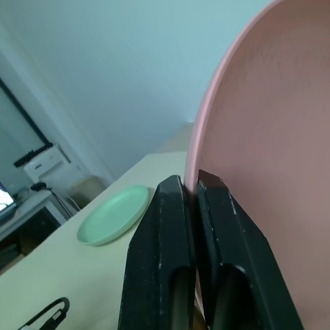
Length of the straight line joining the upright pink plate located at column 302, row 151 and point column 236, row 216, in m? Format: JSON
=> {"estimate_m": 0.087}
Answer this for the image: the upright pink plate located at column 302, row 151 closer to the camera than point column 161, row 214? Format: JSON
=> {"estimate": false}
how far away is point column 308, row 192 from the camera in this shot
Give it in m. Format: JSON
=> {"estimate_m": 0.136}
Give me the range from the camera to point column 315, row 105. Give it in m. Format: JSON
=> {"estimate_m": 0.143}
